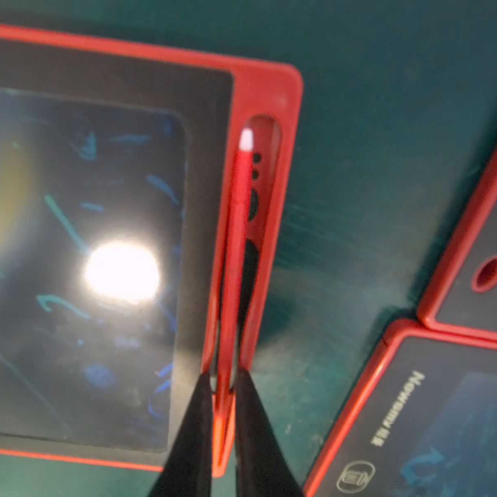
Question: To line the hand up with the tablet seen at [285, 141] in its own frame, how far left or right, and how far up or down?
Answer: Right 1.1 cm and up 7.7 cm

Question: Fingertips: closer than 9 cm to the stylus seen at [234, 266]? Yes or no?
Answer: Yes

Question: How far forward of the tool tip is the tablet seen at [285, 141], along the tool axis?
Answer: 0.7 cm

